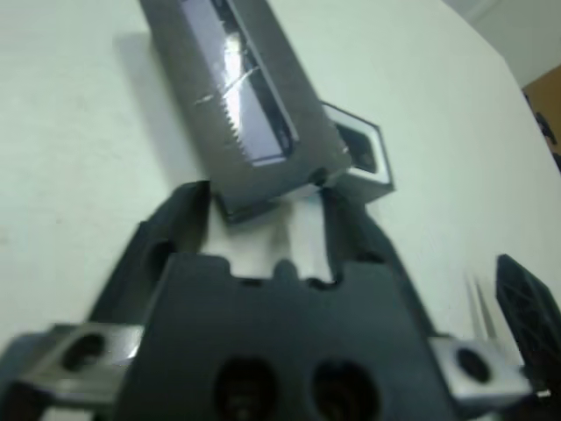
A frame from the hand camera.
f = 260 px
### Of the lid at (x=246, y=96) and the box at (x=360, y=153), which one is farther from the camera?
The box.

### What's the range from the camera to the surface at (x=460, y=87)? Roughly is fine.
Approx. 36 cm.

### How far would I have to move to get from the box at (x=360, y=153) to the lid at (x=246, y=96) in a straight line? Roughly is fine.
Approx. 8 cm.

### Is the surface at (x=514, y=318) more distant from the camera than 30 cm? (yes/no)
No.

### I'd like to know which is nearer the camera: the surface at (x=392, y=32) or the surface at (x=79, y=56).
The surface at (x=79, y=56).

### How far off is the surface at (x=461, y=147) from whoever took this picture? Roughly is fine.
Approx. 28 cm.

